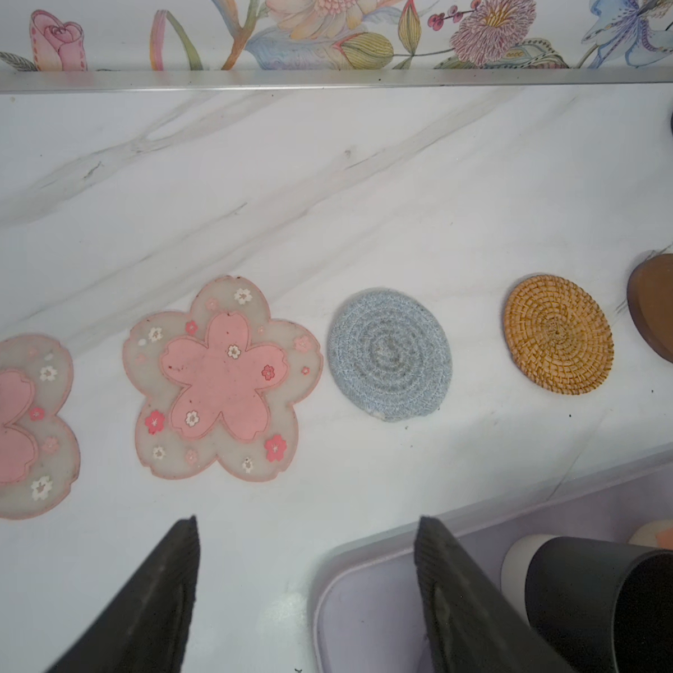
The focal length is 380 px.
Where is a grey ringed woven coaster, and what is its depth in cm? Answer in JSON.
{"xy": [390, 358], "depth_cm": 31.6}
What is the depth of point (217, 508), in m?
0.270
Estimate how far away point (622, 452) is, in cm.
32.8
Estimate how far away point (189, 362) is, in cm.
29.5
